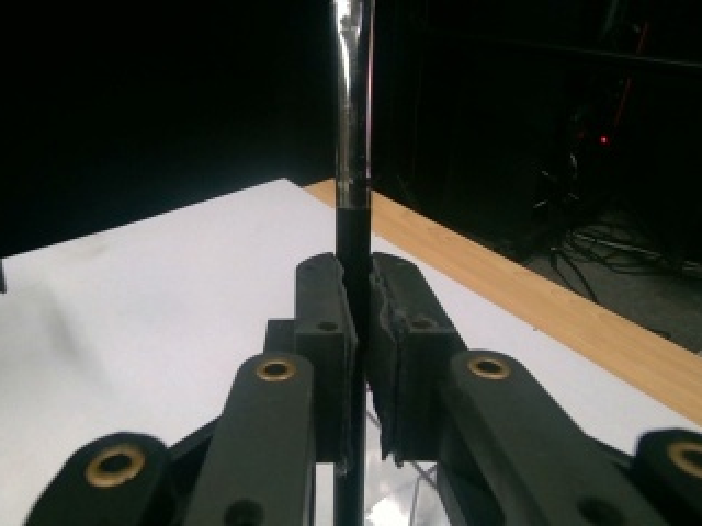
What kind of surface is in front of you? It is a white-topped table with a light wooden edge.
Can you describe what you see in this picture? My dark gripper is holding a thin upright rod, black below and shiny metallic above, over a white surface with a wooden edge, with a dark background and some cables on the floor.
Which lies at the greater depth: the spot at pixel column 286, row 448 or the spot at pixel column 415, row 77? The spot at pixel column 415, row 77.
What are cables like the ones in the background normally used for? Carrying power or data
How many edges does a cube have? Twelve edges
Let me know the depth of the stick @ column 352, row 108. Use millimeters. 84 mm.
